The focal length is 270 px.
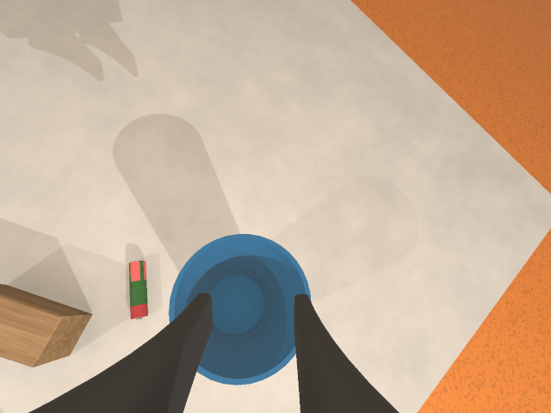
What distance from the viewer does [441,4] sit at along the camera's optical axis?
1.66 metres

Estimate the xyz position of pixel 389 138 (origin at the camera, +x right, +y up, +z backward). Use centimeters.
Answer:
(16.0, 9.6, -37.3)

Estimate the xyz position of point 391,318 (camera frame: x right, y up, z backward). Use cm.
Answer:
(12.4, -12.1, -28.6)

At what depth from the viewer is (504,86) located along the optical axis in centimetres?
148.9

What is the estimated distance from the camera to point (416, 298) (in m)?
0.30

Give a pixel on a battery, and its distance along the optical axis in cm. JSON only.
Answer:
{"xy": [138, 290], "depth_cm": 23.9}

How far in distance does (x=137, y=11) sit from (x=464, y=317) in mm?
573

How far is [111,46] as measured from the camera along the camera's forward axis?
34.2 centimetres

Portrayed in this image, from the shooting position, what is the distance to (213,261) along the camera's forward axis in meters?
0.20

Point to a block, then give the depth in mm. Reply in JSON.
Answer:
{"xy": [37, 327], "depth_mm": 189}

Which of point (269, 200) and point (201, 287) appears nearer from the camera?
point (201, 287)

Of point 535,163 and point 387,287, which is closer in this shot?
point 387,287

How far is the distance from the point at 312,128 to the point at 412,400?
321 mm

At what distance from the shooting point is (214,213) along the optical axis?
291 millimetres

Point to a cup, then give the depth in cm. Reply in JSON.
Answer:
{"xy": [244, 305], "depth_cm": 26.0}

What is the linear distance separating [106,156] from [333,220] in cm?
26.5

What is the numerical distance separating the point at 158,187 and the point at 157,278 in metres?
0.10

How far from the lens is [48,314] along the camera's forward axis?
7.57 inches

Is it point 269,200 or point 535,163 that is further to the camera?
point 535,163

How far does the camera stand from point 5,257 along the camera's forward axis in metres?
0.24
